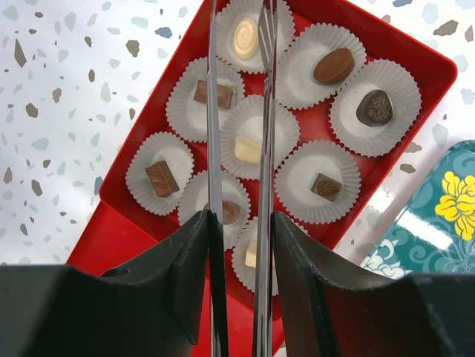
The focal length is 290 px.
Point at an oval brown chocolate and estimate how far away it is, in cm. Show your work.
Position in the image: (335, 66)
Edge pixels: (325, 56), (344, 78)
Apparent size = sqrt((344 - 325)^2 + (78 - 56)^2) = 29 px
Real size ≈ 2.7 cm
Distance = focal length * real size / apparent size = 290 * 2.7 / 29 = 27.0 cm
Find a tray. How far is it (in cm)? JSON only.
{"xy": [109, 248], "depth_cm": 33.6}
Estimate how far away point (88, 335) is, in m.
0.040
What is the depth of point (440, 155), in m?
0.268
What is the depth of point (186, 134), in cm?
29.0
